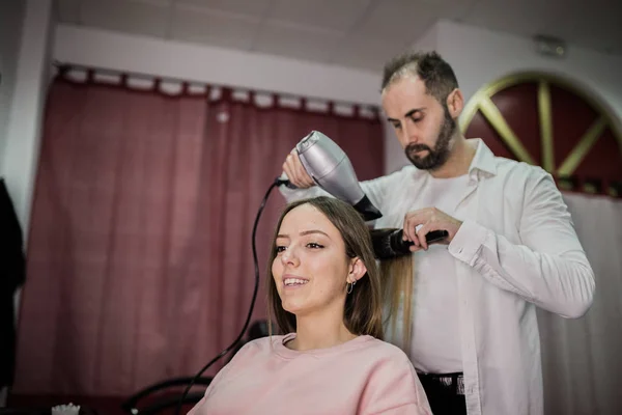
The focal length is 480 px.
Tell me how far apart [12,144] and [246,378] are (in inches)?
95.7

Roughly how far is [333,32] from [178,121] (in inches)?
49.8

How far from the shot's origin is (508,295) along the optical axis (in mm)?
1331

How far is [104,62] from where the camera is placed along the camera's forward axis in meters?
3.38

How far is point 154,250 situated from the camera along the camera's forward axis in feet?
10.7

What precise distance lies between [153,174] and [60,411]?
2215 millimetres

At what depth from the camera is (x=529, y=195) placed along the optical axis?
1354 mm

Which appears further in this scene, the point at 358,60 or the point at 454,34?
the point at 358,60

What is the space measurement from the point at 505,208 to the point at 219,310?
2.34 metres

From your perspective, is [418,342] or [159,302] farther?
[159,302]

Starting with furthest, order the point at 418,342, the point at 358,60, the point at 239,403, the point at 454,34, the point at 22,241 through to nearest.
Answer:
the point at 358,60, the point at 454,34, the point at 22,241, the point at 418,342, the point at 239,403

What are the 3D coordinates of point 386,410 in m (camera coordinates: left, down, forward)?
(-0.16, 0.42, 1.00)

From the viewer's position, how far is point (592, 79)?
2443 millimetres

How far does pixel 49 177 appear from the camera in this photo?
3.14 metres

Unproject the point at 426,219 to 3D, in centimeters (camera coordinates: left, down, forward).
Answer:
(-28, 3, 118)

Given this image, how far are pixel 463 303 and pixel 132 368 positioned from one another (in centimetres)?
245

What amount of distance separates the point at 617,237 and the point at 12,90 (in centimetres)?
316

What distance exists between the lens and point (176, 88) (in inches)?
140

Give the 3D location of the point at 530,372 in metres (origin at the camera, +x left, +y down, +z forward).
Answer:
(-0.60, 0.45, 1.31)

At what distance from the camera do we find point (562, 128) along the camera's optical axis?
2975mm

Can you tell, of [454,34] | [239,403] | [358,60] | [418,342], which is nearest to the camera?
[239,403]

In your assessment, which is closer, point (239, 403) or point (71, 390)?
point (239, 403)

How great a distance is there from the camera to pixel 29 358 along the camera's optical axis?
2.91 meters
